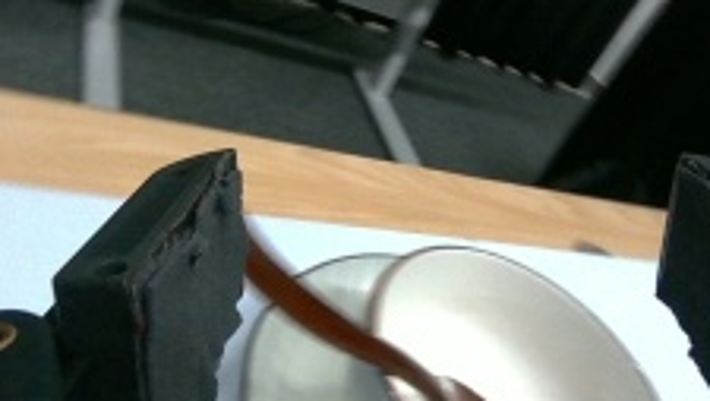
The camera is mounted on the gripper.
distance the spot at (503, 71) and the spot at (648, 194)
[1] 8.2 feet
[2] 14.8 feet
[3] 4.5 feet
3
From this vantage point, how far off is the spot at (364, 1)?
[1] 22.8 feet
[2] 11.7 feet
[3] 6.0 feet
3
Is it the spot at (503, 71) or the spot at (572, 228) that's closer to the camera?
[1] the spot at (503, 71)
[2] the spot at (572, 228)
2
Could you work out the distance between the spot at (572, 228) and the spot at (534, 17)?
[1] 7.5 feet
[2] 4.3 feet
1
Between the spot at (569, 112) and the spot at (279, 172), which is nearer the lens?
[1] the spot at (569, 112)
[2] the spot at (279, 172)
2
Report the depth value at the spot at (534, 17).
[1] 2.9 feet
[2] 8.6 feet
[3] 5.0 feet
2
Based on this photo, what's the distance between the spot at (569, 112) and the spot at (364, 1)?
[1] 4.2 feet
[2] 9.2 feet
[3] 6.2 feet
1
